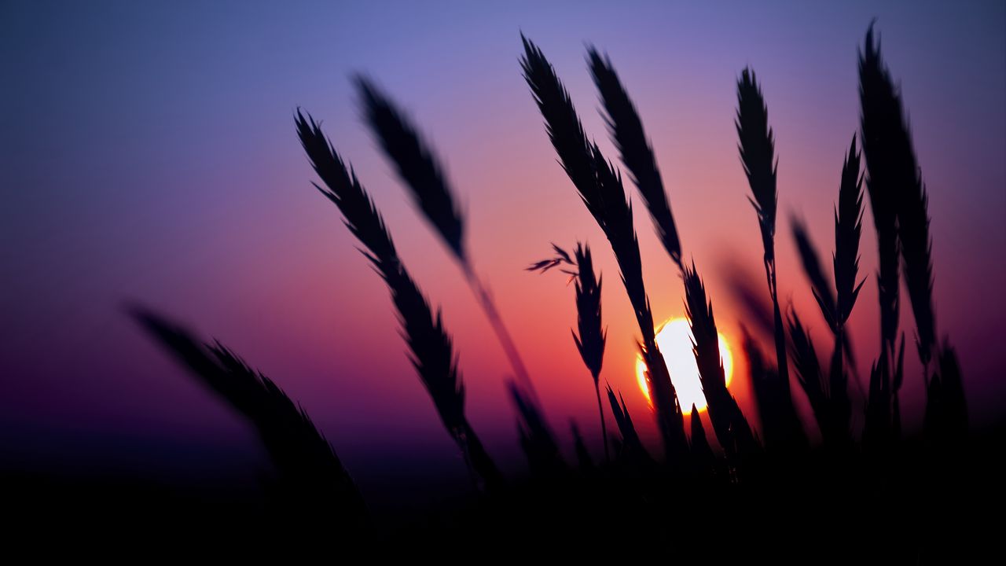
Q: Now find how far the surface at column 347, row 196 is from the tall grass stalk at column 611, row 222. Roughly is fine.
A: 11 cm
Q: From the camera's point of view, which is nearer: the surface at column 277, row 408 or the surface at column 945, row 397?
A: the surface at column 277, row 408
Q: Tell me which of the tall grass stalk at column 611, row 222 and the surface at column 894, row 233 is more distant from the lens.
A: the surface at column 894, row 233
Q: what depth is the surface at column 347, row 196 at
Roughly is fine.
A: 23 cm
Q: Taking depth into account, what's the distance between the surface at column 894, row 233 and the surface at column 945, row 397? Roughly is fine.
A: 8 cm
